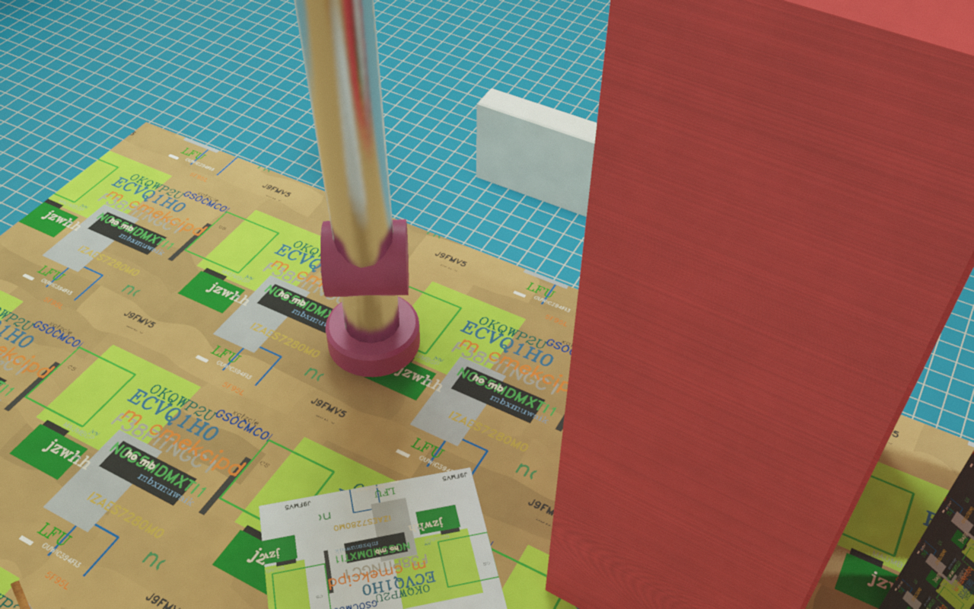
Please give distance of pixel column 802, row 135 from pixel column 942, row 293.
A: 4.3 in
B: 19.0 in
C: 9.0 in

A

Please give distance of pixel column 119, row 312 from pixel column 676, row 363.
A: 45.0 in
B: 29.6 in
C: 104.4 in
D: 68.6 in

B

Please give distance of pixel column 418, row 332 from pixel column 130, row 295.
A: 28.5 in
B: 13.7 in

B

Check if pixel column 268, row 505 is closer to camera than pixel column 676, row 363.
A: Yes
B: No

B

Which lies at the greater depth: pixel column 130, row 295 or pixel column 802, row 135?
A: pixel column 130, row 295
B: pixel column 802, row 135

A

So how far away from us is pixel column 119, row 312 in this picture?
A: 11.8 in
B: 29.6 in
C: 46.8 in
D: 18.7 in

C

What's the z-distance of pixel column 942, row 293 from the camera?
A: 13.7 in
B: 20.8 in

B

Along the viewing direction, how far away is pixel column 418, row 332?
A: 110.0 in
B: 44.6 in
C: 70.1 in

B

